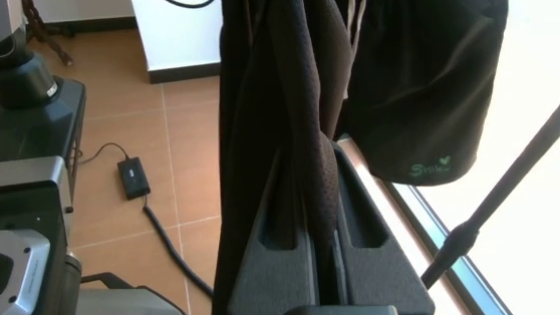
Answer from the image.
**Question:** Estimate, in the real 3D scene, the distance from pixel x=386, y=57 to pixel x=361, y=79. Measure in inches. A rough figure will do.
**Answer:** around 2in

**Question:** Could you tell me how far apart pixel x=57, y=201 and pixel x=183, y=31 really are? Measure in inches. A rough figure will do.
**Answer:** around 68in

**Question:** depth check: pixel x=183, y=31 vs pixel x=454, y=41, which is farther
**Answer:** pixel x=183, y=31

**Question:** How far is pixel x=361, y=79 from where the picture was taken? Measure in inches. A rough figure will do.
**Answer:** around 24in

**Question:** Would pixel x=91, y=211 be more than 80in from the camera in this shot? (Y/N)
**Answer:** N

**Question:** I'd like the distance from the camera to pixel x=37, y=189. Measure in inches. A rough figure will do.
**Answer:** around 18in

